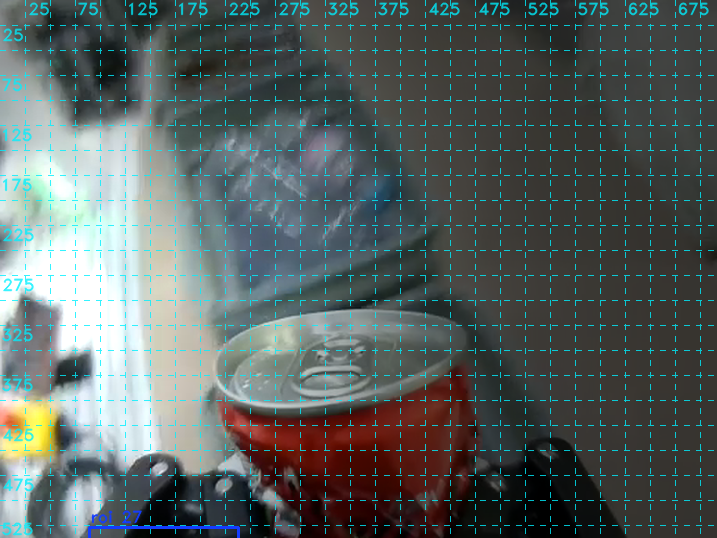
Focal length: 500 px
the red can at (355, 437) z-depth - 9 centimeters.
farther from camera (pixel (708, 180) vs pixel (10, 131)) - Pixel (10, 131).
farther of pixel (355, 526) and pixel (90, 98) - Pixel (90, 98).
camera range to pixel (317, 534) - 9 centimeters.
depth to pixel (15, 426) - 49 centimeters.
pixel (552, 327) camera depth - 44 centimeters.
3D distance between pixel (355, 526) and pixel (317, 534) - 1 centimeter.
